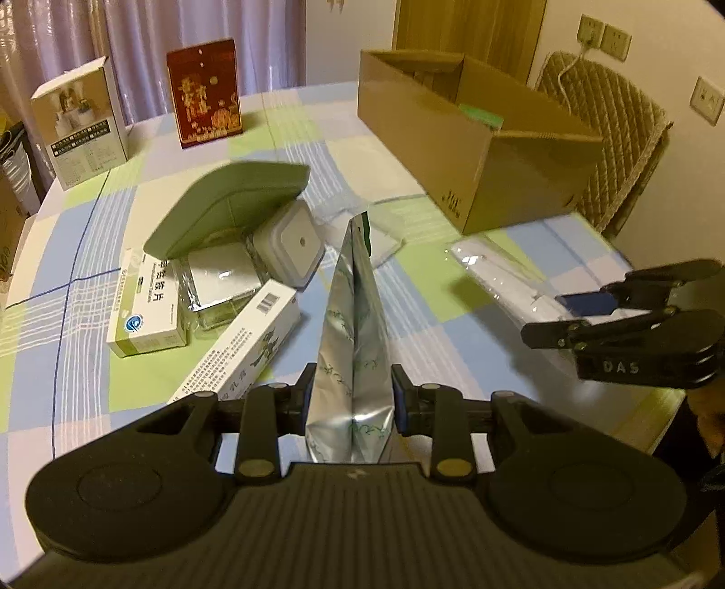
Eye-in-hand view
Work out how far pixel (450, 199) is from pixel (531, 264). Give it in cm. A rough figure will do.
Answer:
Around 12 centimetres, point to point.
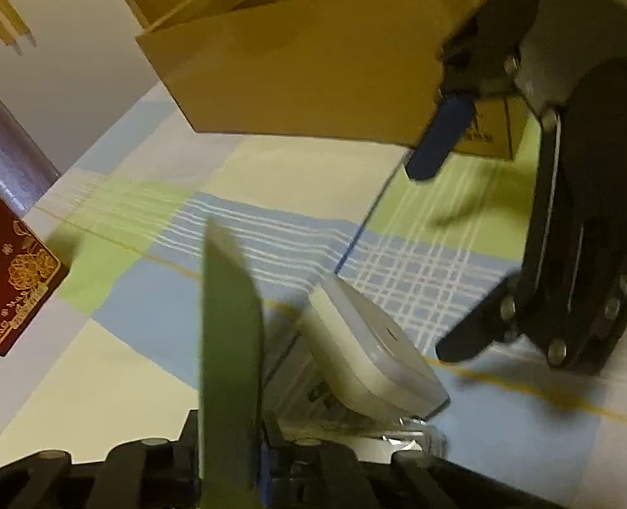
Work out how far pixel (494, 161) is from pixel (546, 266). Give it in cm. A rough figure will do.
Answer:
Around 20 centimetres, point to point.
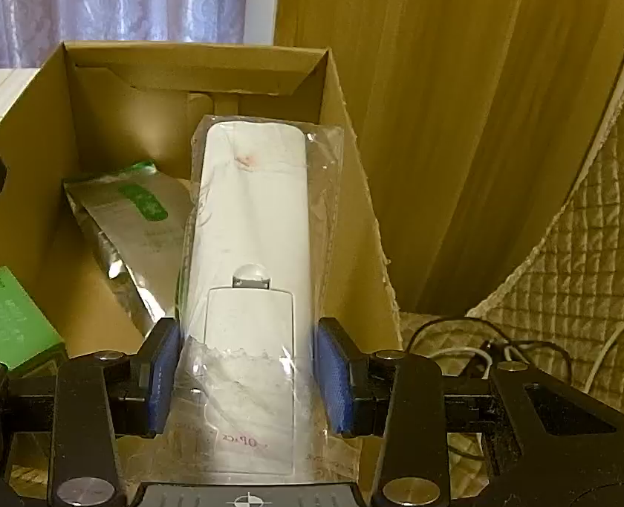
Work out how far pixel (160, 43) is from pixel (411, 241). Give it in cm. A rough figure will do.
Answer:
Around 56 centimetres, point to point.
